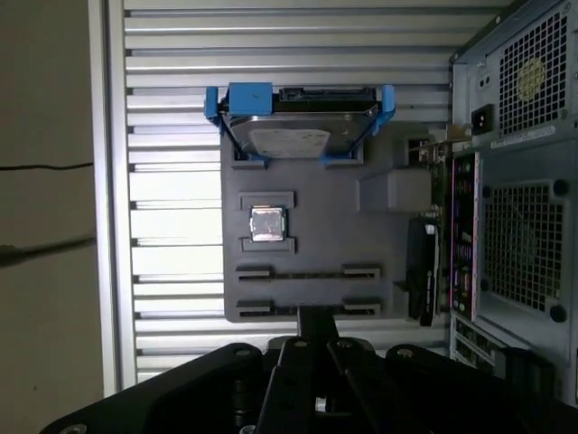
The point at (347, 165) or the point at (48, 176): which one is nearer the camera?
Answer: The point at (347, 165)
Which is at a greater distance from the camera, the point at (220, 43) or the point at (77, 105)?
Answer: The point at (77, 105)
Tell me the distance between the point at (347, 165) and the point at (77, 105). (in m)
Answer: 1.12 m
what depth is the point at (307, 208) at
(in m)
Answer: 0.37 m
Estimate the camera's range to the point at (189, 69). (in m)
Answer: 0.37 m
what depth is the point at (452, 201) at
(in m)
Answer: 0.37 m
